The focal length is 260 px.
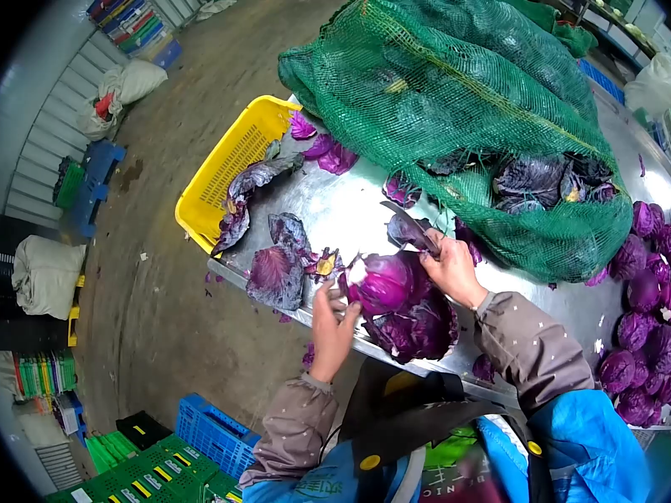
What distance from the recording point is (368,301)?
37.5 cm

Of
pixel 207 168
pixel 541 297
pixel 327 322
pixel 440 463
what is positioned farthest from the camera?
pixel 207 168

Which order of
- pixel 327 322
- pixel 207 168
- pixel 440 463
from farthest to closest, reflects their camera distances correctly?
pixel 207 168 > pixel 327 322 > pixel 440 463

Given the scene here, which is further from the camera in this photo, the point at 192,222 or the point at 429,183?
the point at 192,222

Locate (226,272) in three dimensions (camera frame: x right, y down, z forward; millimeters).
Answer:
(-224, 41, 492)

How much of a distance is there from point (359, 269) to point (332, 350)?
0.125 m

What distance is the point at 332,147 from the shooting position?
20.14 inches

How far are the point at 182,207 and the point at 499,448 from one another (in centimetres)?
107.8

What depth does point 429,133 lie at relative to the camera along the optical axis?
0.392 m

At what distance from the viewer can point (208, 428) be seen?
112.5 cm

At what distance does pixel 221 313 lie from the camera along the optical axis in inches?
53.35

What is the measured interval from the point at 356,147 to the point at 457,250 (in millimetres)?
239

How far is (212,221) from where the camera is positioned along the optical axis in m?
0.950

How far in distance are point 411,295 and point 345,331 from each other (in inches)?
4.80

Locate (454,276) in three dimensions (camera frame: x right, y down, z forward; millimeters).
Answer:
(156, 32, 310)

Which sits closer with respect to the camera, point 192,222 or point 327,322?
point 327,322

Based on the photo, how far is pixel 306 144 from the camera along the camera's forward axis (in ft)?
1.783

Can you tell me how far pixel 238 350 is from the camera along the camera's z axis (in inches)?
51.69

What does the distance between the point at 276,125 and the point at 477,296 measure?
3.622ft

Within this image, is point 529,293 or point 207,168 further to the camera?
point 207,168

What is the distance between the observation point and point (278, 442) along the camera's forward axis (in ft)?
0.886

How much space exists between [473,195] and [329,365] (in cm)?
41.7

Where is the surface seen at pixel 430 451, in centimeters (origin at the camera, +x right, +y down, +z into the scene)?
(9.6, 21.2, 19.6)
